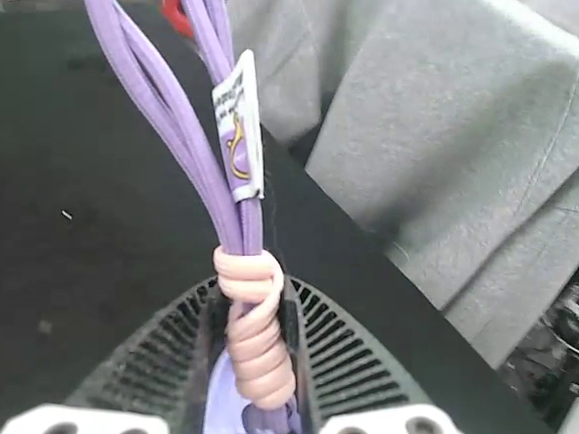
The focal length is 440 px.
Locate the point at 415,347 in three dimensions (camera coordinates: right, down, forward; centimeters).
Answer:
(12.8, 13.1, 44.5)

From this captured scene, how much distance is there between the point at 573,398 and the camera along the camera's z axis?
1.000 metres

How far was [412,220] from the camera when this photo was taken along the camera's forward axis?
1.861ft

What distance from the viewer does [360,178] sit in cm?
58.6

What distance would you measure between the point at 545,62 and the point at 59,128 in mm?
469

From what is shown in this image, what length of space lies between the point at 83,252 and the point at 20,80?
212 mm

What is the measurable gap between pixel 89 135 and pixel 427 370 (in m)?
0.406

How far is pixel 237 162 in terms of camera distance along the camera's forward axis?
0.109 meters

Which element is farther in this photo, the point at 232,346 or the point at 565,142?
the point at 565,142

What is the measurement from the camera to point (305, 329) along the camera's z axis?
0.353ft

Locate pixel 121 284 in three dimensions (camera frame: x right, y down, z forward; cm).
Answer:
(-13.8, 5.6, 36.7)

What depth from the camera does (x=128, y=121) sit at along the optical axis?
1.535 ft

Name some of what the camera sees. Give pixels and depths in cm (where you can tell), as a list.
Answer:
- pink coil (255, 345): 12.2 cm
- white tag (240, 128): 10.5 cm
- looped purple cord (184, 128)

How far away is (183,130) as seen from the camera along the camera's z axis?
0.108 metres

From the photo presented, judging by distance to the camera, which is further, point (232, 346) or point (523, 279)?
point (523, 279)

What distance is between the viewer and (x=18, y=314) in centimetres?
32.8

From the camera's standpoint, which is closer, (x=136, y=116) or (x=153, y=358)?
(x=153, y=358)

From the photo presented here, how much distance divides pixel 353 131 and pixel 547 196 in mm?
234
